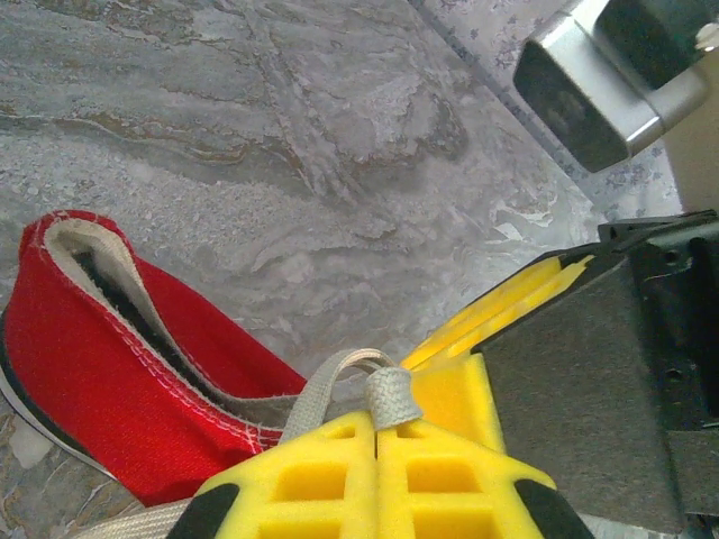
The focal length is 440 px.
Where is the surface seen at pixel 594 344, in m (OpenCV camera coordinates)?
(0.048, 0.015, 0.091)

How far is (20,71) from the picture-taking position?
0.21 m

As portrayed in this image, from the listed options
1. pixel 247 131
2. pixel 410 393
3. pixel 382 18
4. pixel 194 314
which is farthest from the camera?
pixel 382 18

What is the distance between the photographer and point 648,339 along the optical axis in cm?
9.1

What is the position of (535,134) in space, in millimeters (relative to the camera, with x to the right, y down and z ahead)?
(242, -194, 624)

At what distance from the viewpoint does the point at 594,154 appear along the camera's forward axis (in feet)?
0.41

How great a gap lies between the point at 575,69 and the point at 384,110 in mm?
301

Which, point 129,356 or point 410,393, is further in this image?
point 129,356

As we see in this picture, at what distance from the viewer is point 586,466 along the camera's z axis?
95 mm

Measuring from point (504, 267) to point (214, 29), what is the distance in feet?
0.95

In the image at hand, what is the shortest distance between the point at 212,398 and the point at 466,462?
0.309 feet

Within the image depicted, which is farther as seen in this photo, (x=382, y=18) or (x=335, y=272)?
(x=382, y=18)

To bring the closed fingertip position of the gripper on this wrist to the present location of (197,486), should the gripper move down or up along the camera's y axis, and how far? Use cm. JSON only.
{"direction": "down", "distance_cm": 2.7}

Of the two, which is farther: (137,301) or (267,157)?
(267,157)

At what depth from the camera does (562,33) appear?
10.7 cm

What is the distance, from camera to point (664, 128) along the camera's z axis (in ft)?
0.34

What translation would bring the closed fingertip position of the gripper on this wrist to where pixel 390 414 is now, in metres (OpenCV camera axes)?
(0.003, -0.009, -0.013)

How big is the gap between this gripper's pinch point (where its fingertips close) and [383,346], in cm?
15.9

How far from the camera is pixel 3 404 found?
0.481 ft

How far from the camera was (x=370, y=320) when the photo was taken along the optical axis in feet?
0.84

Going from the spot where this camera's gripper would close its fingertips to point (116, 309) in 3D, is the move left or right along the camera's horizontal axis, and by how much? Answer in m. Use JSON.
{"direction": "left", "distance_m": 0.071}

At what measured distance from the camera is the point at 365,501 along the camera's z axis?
0.06m

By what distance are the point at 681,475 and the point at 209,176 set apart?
236 millimetres

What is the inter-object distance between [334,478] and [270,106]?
28.3cm

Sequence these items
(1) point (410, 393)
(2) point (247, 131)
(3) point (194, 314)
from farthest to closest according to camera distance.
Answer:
(2) point (247, 131) > (3) point (194, 314) > (1) point (410, 393)

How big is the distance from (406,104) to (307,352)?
289 millimetres

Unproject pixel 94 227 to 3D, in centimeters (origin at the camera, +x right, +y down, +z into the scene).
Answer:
(-7.3, -1.2, 11.8)
